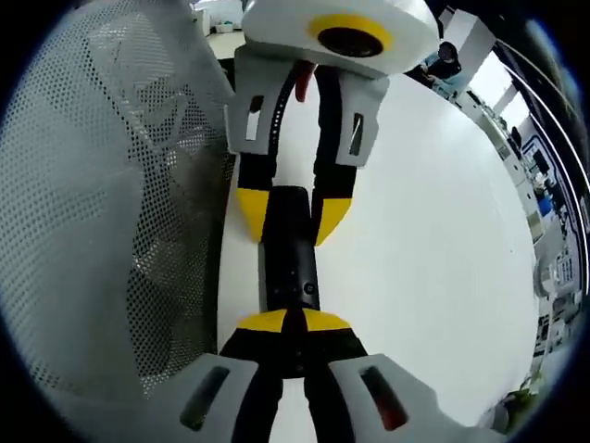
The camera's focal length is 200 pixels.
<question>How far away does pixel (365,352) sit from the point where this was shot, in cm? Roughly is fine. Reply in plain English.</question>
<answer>Relative to the camera, pixel (365,352) sits at a depth of 6 cm.</answer>
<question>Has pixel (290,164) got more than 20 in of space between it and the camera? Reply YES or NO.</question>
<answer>NO</answer>
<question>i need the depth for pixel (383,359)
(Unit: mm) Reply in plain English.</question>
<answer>Pixel (383,359) has a depth from the camera of 52 mm.</answer>
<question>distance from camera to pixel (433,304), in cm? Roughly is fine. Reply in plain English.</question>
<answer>Pixel (433,304) sits 16 cm from the camera.</answer>
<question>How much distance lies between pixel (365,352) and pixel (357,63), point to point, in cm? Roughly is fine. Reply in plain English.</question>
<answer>Taking depth into account, pixel (365,352) and pixel (357,63) are 14 cm apart.</answer>
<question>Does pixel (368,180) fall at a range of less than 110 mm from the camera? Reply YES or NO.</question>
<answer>NO</answer>
